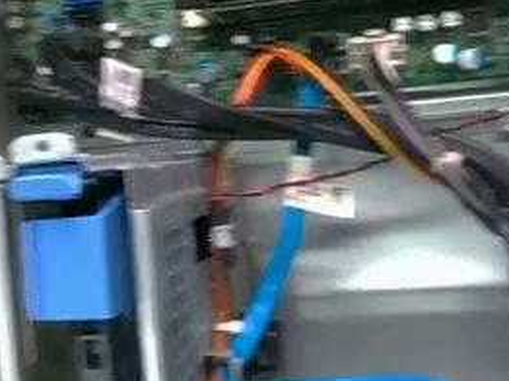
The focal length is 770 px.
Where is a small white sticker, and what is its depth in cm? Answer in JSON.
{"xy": [119, 76], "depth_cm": 26.4}
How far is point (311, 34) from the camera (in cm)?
30.8
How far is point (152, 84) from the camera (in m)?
0.267
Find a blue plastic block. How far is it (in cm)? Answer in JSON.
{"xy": [80, 269], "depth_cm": 19.6}
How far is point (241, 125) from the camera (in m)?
0.265
